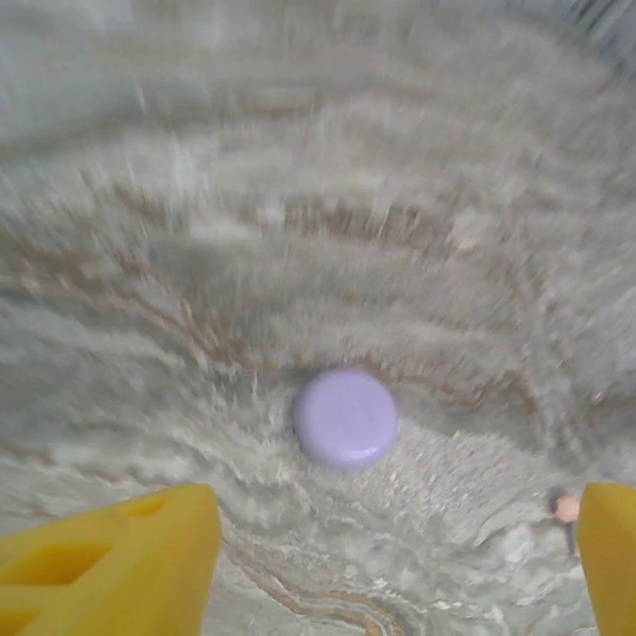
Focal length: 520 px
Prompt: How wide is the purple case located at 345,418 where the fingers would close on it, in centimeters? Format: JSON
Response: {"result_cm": 4.9}

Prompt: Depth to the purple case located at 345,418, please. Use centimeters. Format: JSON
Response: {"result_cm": 24.3}

